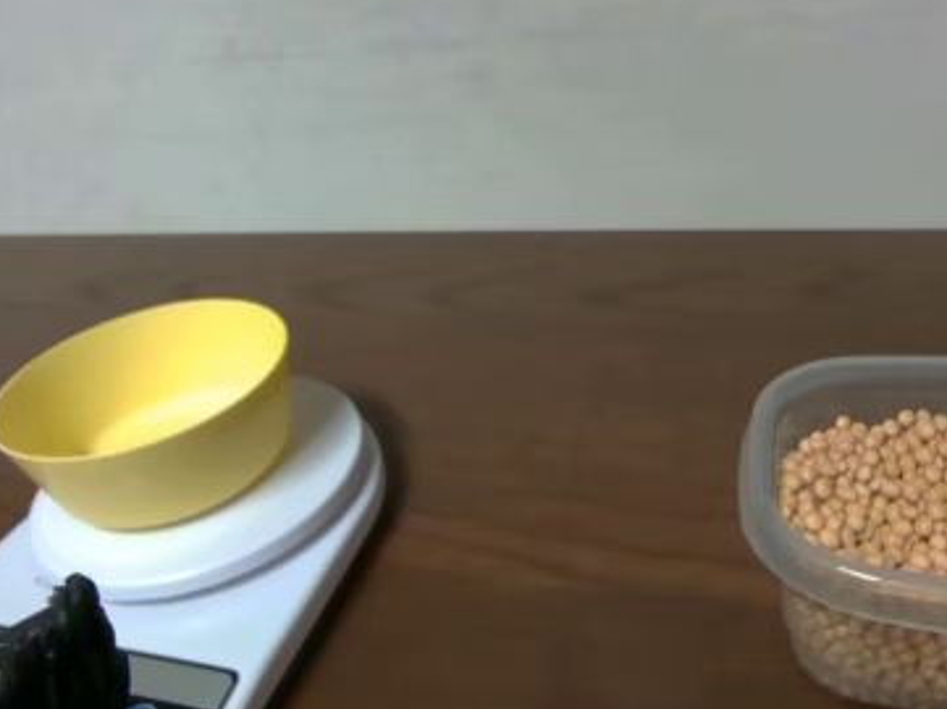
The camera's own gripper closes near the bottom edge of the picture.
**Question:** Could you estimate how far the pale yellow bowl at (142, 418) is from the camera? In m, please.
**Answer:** 0.381

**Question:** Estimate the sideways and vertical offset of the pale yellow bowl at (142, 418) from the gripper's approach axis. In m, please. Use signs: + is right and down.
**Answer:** (-0.174, 0.109)

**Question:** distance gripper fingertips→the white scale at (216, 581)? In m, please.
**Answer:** 0.243

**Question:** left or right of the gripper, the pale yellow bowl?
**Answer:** left

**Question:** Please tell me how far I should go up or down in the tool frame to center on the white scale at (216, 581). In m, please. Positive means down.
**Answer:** 0.127

